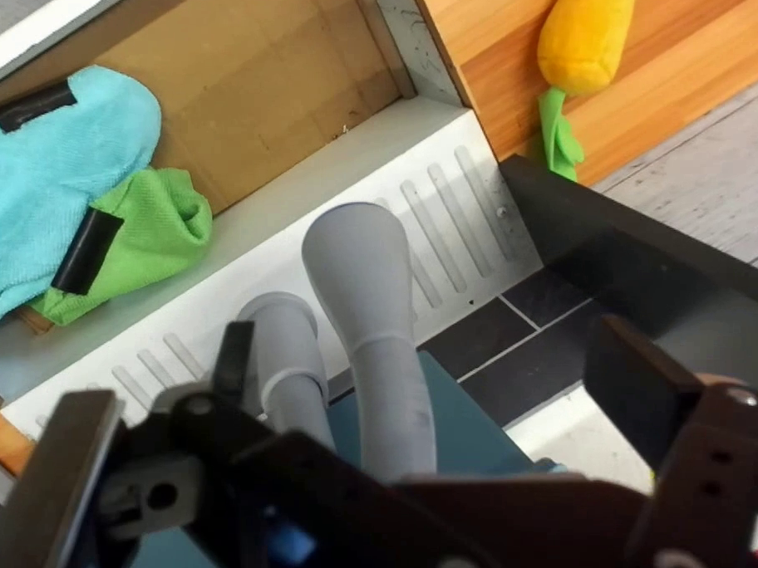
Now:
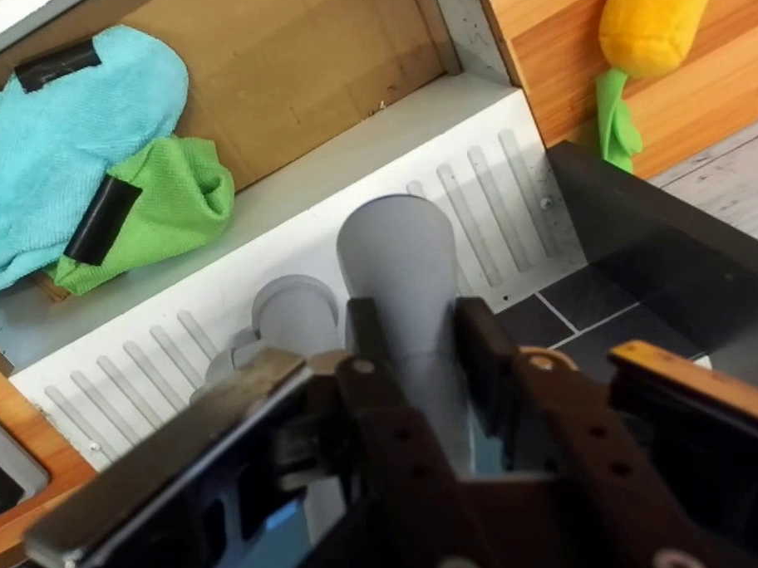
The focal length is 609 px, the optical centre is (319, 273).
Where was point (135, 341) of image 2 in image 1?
[123, 366]
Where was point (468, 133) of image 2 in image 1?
[426, 151]
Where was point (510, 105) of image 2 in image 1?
[463, 124]
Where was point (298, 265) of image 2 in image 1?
[277, 282]
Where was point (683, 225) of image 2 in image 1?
[622, 225]
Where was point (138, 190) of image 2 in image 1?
[120, 220]
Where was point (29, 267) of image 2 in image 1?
[17, 300]
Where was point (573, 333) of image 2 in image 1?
[535, 330]
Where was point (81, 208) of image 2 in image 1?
[66, 241]
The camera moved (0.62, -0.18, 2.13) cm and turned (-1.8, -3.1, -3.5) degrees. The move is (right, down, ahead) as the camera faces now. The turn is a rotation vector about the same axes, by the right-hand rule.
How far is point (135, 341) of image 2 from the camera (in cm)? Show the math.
Match in image 1: (123, 366)
Lens distortion: small
Without the rotation = (123, 366) rotated by (1.8, 3.1, 3.5) degrees = (155, 334)
Parallax in x = 155 - 135 = 20 px
Pixels from centre = 155 - 319 = -164 px
Depth = (focal length × move right - pixels from centre × move ahead) / parallax = (609 × 0.62 - (-164) × 2.13) / 20 = (377.58 - (-349.32)) / 20 = 726.9 / 20 = 36.3 cm
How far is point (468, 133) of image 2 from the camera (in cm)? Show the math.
Match in image 1: (426, 151)
Lens distortion: small
Without the rotation = (426, 151) rotated by (1.8, 3.1, 3.5) degrees = (469, 137)
Parallax in y = 137 - 133 = 4 px, too small to triangulate
Estimated depth ≈ 32.4 cm
